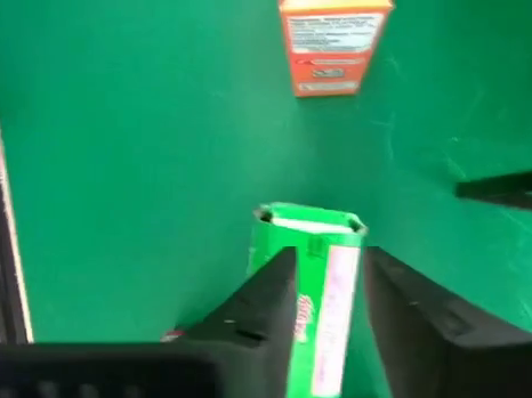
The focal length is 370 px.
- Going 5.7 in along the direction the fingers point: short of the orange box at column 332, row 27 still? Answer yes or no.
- no
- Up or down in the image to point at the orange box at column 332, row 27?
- For the jaws to point directly at the orange box at column 332, row 27, the camera frame direction is up.
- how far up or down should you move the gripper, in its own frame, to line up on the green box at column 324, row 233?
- In the gripper frame, the vertical correction needed to align with the green box at column 324, row 233 is 0.1 in up.
